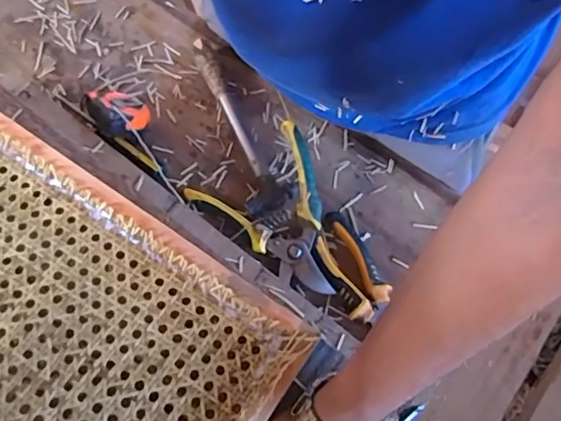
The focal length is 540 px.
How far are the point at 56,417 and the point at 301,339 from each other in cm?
18.1

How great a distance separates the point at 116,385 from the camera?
0.39 meters

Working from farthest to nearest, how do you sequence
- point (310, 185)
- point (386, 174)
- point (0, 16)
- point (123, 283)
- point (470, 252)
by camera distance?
1. point (0, 16)
2. point (386, 174)
3. point (310, 185)
4. point (123, 283)
5. point (470, 252)

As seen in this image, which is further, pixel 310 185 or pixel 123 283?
pixel 310 185

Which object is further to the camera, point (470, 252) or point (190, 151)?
point (190, 151)

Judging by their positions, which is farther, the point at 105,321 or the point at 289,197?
the point at 289,197

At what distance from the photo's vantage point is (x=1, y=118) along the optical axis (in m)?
0.48

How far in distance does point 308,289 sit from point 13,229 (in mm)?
279

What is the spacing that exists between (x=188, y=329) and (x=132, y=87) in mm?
350

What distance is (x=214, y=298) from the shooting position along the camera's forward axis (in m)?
0.43

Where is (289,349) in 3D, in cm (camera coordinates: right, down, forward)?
(0.7, 10.5, 40.6)

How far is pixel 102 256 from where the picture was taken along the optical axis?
0.44 metres

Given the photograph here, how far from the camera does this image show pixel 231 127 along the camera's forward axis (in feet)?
2.06

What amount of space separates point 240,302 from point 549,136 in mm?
257

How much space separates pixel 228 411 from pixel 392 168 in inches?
13.36

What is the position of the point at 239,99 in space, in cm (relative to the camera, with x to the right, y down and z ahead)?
(-4.9, -13.1, 64.2)

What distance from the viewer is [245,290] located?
1.396 feet

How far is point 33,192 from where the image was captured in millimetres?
458

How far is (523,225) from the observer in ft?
0.86

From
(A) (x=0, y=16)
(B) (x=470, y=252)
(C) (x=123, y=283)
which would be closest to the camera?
(B) (x=470, y=252)

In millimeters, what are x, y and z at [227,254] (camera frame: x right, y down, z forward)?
(-53, 44, 538)

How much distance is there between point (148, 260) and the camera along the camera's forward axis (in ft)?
1.44

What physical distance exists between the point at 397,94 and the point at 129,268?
247 millimetres
